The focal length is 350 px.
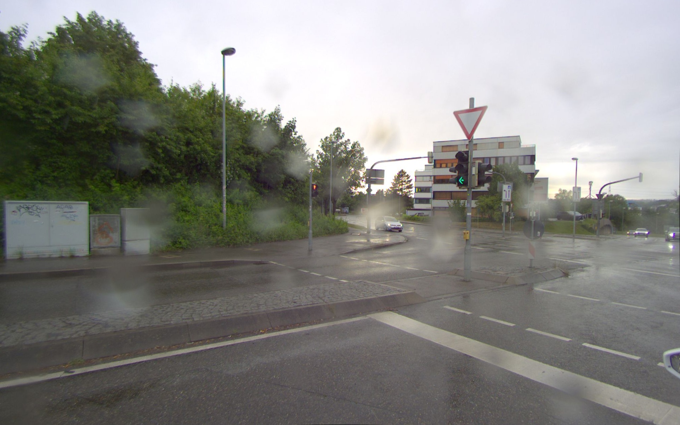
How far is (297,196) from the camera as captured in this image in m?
30.8

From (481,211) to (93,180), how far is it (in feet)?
189

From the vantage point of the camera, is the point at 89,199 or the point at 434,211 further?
the point at 434,211

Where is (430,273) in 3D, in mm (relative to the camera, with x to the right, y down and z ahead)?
(2249, 1446, 8920)

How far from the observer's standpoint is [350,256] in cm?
1241

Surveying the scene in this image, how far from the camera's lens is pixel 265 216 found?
61.9 ft

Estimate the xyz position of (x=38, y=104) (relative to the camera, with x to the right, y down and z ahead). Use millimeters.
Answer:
(-10189, -3561, 11692)

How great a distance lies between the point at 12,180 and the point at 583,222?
68215 millimetres

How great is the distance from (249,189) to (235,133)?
3210mm

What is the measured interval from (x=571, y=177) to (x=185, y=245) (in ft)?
126

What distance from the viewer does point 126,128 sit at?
44.1 ft

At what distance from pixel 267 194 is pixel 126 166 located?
31.1 feet

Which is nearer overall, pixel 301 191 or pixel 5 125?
pixel 5 125

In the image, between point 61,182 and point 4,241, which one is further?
point 61,182

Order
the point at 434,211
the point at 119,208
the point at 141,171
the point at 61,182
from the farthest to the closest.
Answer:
1. the point at 434,211
2. the point at 141,171
3. the point at 61,182
4. the point at 119,208

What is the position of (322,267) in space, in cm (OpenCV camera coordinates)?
(-56, 142, 983)

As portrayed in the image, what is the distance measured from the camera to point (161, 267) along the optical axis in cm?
928

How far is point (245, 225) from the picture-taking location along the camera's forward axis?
1631 cm

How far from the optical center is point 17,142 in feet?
39.1

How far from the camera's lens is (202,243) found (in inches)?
542

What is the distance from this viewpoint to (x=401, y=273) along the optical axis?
9.14m

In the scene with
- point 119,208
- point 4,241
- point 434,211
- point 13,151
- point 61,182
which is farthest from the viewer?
point 434,211

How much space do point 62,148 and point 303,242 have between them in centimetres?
980
